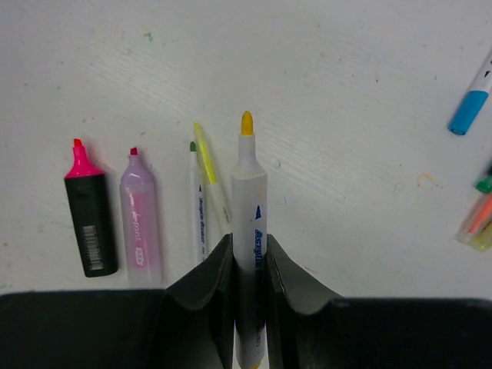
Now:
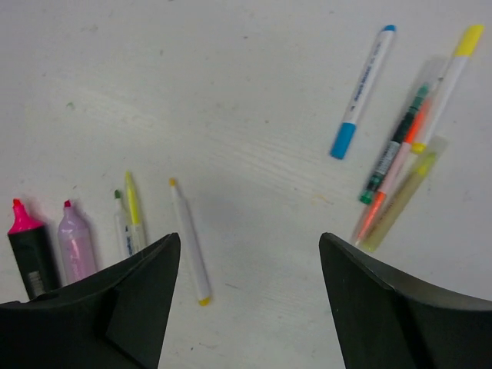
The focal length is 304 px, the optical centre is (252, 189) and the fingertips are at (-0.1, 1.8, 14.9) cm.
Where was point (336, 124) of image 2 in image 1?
[461, 92]
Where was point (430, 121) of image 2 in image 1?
out of view
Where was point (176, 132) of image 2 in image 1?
[269, 81]
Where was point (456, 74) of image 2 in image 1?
out of view
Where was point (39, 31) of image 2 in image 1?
out of view
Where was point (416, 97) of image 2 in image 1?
out of view
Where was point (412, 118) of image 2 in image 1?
out of view
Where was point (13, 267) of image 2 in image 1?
[66, 217]
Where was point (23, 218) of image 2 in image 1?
[83, 163]
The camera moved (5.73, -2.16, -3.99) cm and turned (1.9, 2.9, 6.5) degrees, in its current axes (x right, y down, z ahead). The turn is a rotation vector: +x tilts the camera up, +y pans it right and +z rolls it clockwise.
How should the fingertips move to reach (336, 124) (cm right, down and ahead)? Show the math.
In image 1: (461, 92)
Lens distortion: small
Without the rotation = (461, 92) rotated by (-1.9, -2.9, -6.5) degrees = (426, 85)
Disparity in x = 426 - 336 = 90 px
Pixels from centre = 426 - 252 = 174 px
Depth = (focal length * move right - pixels from centre * move ahead) / disparity = (304 * 5.73 - 174 * (-3.99)) / 90 = (1741.92 - (-694.26)) / 90 = 2436.18 / 90 = 27.1 cm
Right of the camera = (x - centre x) * depth / focal length = (336 - 252) * 27.1 / 304 = 7.5 cm
Down from the camera = (y - centre y) * depth / focal length = (124 - 189) * 27.1 / 304 = -5.8 cm
From the fingertips = (right, down, depth) - fingertips = (7.5, -5.8, 27.1) - (-0.1, 1.8, 14.9) = (7.6, -7.6, 12.2) cm
Would the fingertips close on that exact spot? no
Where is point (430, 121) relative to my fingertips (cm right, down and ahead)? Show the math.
In image 1: out of view, so can't triangulate
Depth by eye ≈ 26.1 cm
Right of the camera ≈ 15.5 cm
Down from the camera ≈ -5.9 cm
From the fingertips = (right, down, depth) - fingertips = (15.5, -5.9, 26.1) - (-0.1, 1.8, 14.9) = (15.6, -7.7, 11.2) cm
Would the fingertips close on that exact spot? no
